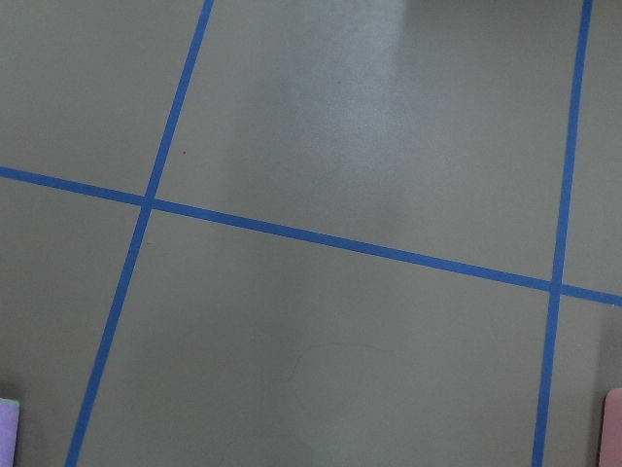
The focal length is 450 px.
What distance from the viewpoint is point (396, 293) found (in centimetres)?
42.2

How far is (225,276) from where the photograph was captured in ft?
1.379

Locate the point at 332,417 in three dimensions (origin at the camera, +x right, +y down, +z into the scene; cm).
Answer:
(1.8, 16.5, 40.0)

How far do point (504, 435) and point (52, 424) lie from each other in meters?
0.399

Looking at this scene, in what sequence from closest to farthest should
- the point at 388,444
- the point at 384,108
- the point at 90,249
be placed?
the point at 388,444, the point at 90,249, the point at 384,108

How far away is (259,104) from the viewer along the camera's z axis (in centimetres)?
45.3

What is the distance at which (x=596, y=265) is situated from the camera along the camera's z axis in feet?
1.412

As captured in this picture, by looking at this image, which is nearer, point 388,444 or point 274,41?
point 388,444

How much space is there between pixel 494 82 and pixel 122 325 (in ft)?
1.430

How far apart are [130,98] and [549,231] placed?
1.422 feet

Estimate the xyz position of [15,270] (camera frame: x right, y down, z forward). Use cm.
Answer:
(-27.6, 3.6, 41.7)

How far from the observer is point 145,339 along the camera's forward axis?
40.8 cm

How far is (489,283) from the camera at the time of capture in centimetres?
42.5

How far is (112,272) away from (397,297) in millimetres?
267

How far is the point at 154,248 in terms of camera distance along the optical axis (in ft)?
1.390

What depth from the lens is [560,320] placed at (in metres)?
0.420

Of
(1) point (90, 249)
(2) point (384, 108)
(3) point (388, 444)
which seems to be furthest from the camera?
(2) point (384, 108)

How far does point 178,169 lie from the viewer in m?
0.438

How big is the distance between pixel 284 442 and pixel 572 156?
39.1 centimetres

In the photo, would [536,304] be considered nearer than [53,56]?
Yes

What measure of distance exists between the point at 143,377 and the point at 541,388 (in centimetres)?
36.0

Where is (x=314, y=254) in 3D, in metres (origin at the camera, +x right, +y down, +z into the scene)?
(0.002, 0.021, 0.426)

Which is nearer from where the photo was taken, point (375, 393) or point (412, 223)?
point (375, 393)
